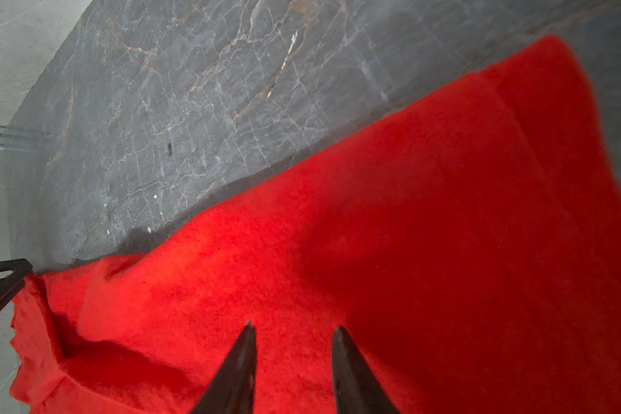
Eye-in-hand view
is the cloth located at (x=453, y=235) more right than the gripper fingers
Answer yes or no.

Yes.

